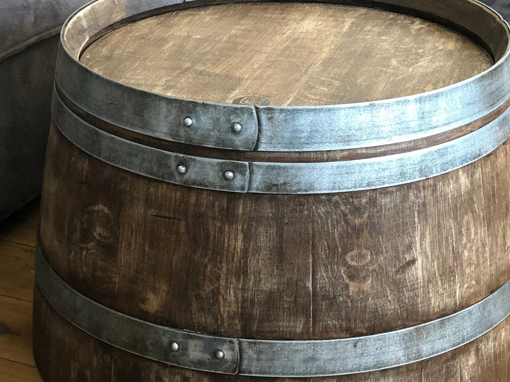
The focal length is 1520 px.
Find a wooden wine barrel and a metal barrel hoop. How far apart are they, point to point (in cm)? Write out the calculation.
Wooden wine barrel: at (284, 217), depth ≈ 191.9 cm
Metal barrel hoop: at (285, 351), depth ≈ 196.3 cm
Gap across the image ≈ 17.3 cm
Depth gap = 196.3 - 191.9 = 4.4 cm
Straight-line distance = sqrt(gap across the image^2 + depth gap^2) = sqrt(17.3^2 + 4.4^2) = 17.9 cm
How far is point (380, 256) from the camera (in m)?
1.949
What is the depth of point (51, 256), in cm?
212.0
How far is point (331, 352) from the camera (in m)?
1.967
